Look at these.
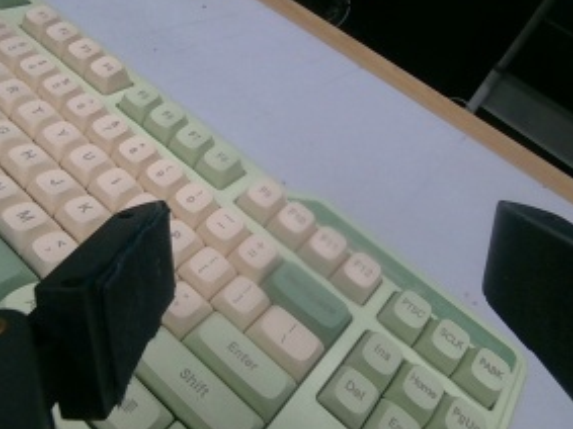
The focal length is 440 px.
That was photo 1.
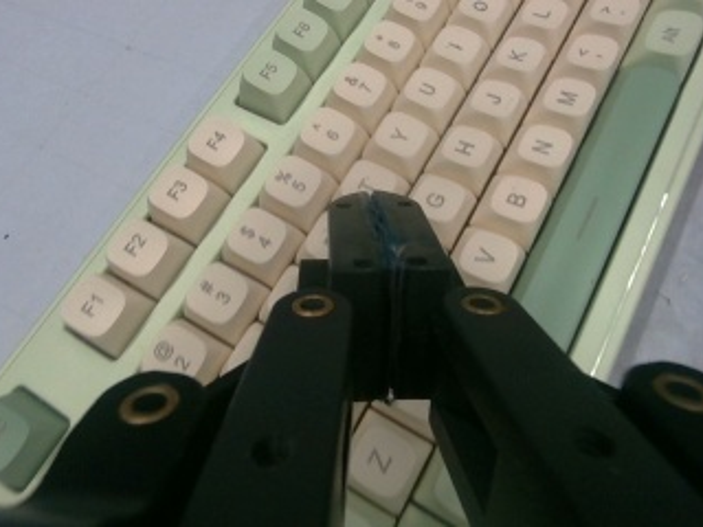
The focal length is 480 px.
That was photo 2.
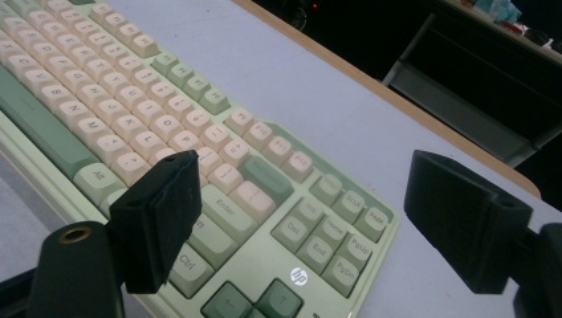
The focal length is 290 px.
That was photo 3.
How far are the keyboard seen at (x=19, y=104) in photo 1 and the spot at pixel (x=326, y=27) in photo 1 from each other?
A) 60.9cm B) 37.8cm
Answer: B
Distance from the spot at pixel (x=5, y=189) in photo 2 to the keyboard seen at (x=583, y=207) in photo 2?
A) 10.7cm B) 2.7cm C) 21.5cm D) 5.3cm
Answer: C
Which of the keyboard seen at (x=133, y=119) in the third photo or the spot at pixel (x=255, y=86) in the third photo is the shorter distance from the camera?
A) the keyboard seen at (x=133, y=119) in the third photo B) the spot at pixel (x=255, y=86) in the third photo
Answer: A
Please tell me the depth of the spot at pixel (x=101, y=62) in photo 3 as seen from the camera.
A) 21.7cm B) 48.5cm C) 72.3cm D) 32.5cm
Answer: A
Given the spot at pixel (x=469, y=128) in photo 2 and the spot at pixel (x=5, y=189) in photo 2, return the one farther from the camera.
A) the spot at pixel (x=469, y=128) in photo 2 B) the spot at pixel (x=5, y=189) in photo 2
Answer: B
